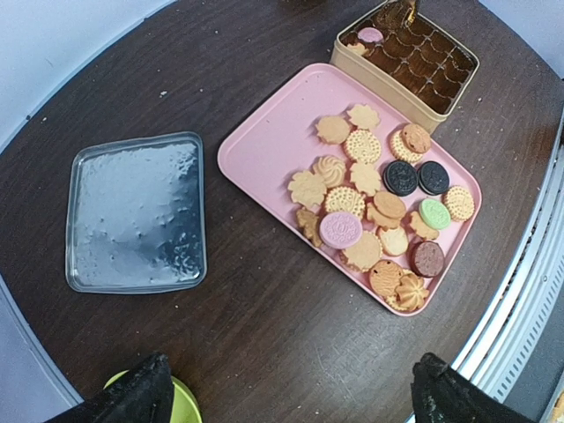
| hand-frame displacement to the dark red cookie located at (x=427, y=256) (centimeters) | 15.8 right, 8.2 down and 21.3 forward |
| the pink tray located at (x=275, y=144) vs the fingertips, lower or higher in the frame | higher |
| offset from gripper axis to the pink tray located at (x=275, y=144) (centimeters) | 2.2 left and 2.6 up |
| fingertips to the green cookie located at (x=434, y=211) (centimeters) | 30.5 |
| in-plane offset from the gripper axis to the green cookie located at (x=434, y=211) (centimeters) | 17.3 right and 4.0 down |
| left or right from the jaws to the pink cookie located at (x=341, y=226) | right |
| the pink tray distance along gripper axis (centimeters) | 29.6 |
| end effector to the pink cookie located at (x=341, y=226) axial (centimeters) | 21.6 |
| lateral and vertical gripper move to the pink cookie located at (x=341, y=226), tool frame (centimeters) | 5.1 right and 4.6 down |
